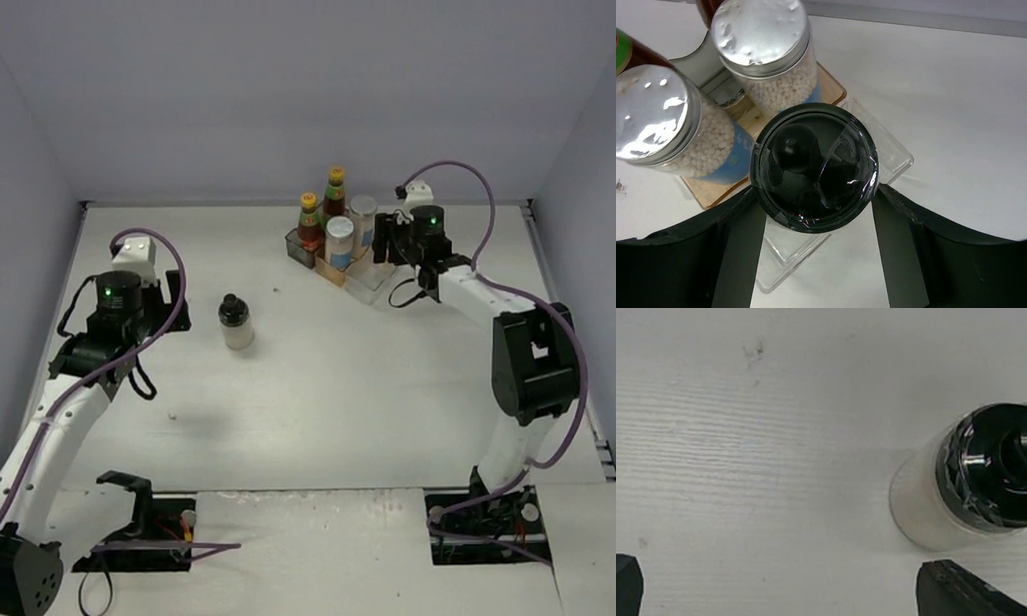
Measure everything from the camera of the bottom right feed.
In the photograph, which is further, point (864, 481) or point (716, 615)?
point (864, 481)

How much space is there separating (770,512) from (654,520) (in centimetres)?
7.0

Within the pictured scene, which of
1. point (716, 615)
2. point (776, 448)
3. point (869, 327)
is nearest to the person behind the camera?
point (716, 615)

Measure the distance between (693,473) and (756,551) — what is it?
61 mm

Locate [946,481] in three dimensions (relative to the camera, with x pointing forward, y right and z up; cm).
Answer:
(25.9, 5.6, -0.9)

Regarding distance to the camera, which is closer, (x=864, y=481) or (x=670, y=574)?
(x=670, y=574)

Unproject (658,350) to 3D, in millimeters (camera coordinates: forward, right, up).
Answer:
(361, -103, 70)

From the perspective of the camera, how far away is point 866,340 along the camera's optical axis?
378mm

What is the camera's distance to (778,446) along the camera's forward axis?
355 millimetres

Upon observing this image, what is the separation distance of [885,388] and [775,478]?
0.304 feet

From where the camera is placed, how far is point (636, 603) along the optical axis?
0.470 ft

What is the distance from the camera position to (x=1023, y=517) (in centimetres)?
24.8

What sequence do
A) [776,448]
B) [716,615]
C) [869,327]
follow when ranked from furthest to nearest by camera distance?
[869,327]
[776,448]
[716,615]

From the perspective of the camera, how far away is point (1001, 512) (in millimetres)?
246

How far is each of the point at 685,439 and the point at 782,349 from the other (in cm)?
8.5

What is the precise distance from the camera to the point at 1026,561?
356mm

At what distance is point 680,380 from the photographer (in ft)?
1.175

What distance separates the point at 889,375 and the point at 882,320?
0.038 m

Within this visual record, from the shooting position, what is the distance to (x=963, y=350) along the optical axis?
0.384m

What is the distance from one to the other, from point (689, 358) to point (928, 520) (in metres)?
0.182

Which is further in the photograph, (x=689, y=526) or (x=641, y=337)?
(x=641, y=337)

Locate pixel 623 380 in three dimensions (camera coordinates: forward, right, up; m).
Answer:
(0.354, -0.124, 0.051)

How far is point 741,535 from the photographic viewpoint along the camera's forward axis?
1.114ft
